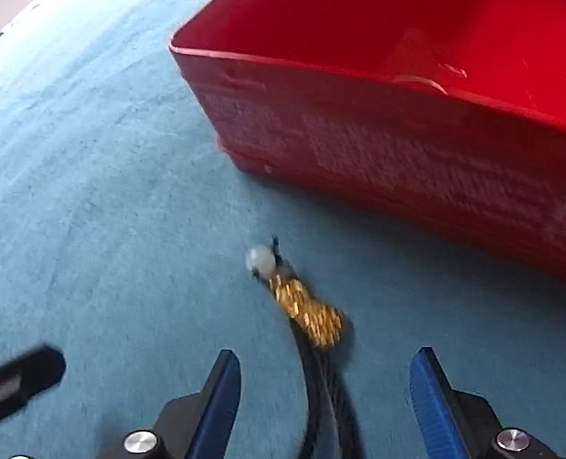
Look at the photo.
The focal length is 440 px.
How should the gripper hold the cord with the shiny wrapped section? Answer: Gently, with a light pinch.
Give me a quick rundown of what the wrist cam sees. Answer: A dark cord with a gold-wrapped section and a whitish bead at its end lies on a blue cloth-like surface. A red open container sits behind it at the upper right. Dark gripper fingers show along the bottom and left edges.
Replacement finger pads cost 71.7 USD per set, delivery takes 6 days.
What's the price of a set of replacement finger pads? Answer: A set of replacement finger pads costs 71.7 USD.
How far is the spot at pixel (119, 203) beyond the white bead @ (261, 260) as seen from the camera? Answer: 5.2 cm
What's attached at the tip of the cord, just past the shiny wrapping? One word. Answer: Bead
